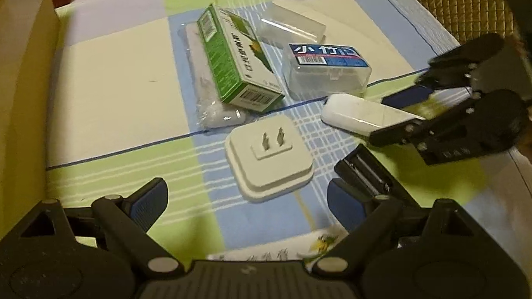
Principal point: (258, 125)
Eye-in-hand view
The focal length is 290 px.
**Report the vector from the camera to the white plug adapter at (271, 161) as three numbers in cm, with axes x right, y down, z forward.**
[1.7, 3.8, 21.9]

